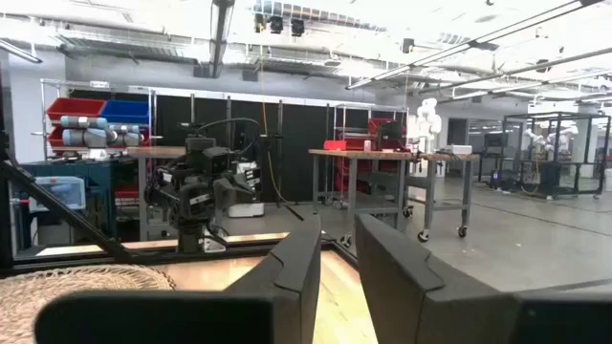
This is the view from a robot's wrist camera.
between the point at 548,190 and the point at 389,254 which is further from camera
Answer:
The point at 548,190
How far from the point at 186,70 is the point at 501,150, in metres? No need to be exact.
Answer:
5.5 metres
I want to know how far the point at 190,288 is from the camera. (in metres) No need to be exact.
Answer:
0.6 metres
